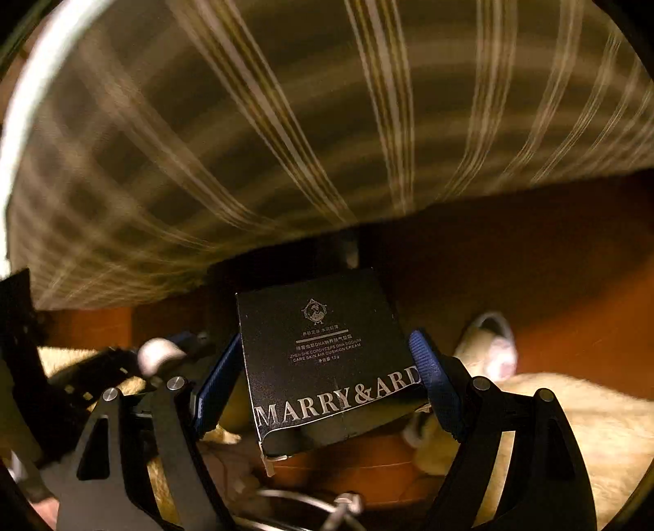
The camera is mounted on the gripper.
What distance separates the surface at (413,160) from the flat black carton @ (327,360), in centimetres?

8.8

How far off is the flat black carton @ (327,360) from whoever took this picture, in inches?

3.5

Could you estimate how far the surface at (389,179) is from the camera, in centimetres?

10.9

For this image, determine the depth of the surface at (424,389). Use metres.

0.084

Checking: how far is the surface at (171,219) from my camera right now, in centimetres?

9.7

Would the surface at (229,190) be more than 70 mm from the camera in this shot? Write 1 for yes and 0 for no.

1

